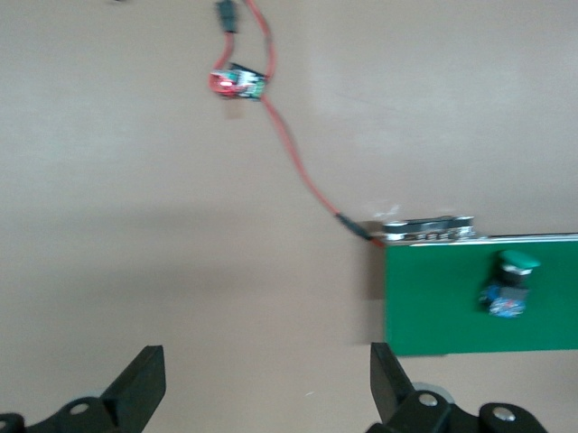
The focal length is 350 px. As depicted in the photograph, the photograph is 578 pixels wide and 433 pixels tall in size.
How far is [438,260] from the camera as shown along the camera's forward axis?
43.5cm

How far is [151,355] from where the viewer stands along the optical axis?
13.8 centimetres

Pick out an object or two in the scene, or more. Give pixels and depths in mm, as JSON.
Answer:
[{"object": "green-capped button", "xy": [508, 283], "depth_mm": 435}, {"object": "small circuit board", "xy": [237, 83], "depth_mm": 447}]

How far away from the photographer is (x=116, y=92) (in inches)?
18.08

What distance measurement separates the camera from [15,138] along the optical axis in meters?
0.468

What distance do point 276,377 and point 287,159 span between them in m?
0.330

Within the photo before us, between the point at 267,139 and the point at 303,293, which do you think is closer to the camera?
the point at 267,139

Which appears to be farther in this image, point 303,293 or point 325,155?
point 303,293

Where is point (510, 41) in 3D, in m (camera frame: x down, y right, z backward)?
(-0.233, 0.285, -0.452)

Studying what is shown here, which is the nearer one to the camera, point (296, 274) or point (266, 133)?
point (266, 133)

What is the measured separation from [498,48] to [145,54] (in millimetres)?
461

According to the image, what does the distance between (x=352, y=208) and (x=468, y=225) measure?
15.3 centimetres

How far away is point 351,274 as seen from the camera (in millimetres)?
507

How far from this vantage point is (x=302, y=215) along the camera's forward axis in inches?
19.34

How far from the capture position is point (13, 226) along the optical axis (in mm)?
490

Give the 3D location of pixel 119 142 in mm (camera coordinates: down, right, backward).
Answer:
(-106, -233, -471)

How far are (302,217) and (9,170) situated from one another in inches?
16.09

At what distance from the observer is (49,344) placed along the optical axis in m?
0.521
